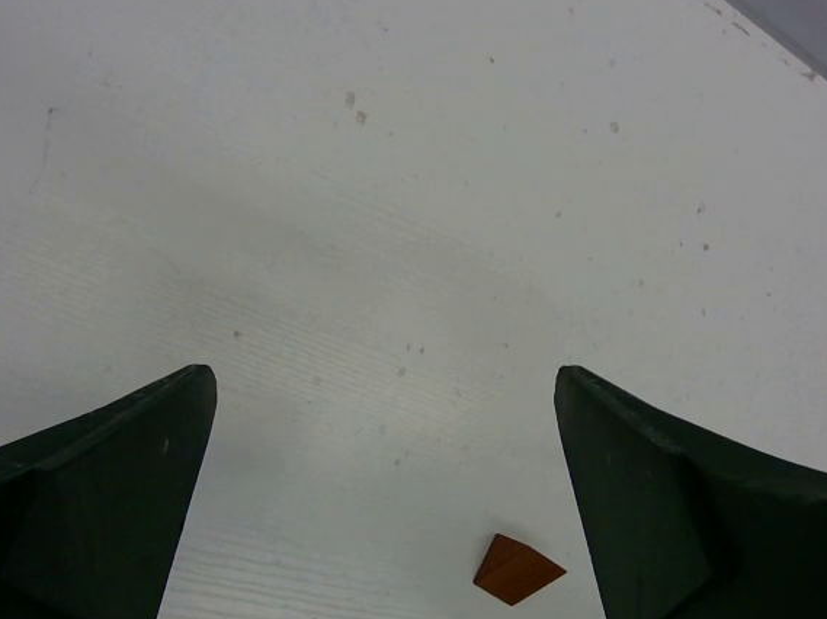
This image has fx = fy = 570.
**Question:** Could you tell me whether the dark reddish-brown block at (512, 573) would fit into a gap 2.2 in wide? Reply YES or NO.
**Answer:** YES

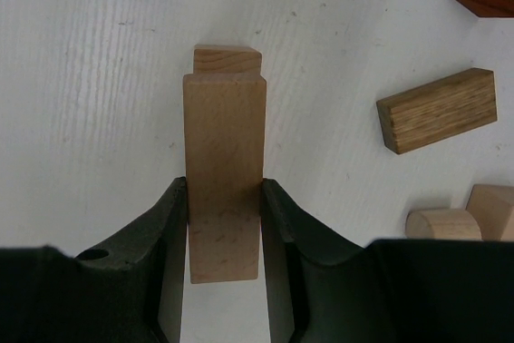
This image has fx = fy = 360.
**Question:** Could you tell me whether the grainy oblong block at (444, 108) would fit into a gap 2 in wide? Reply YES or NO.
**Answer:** YES

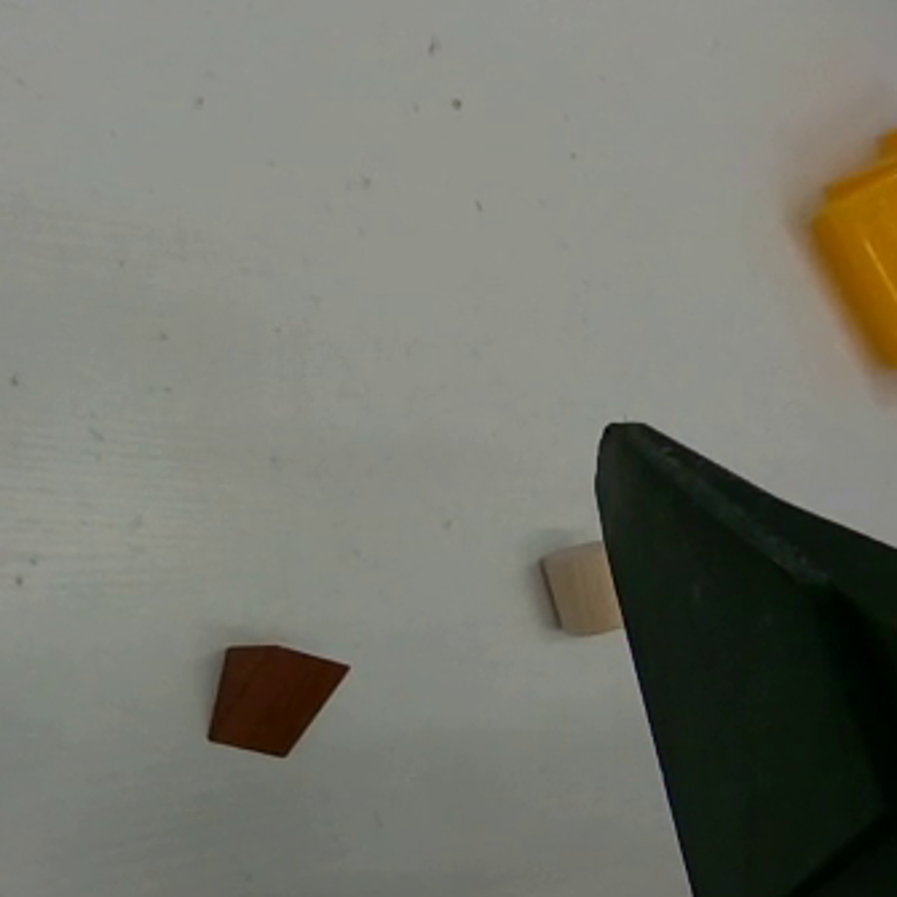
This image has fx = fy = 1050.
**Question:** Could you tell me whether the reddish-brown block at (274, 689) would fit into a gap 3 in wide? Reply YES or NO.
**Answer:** YES

